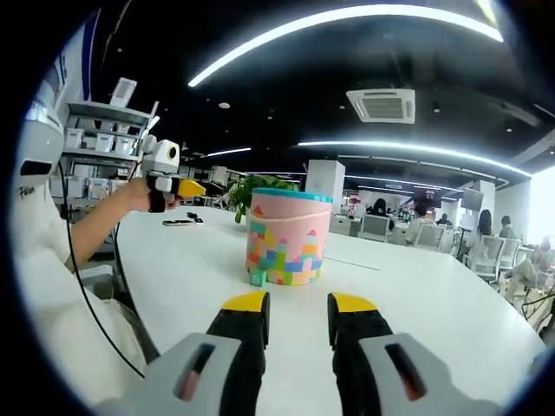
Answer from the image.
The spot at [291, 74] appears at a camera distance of 205.8 cm.
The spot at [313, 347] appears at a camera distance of 18.6 cm.
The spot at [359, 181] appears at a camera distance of 552.4 cm.
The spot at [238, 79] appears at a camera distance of 222.5 cm.
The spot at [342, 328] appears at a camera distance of 6.8 cm.
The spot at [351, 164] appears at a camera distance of 550.0 cm.
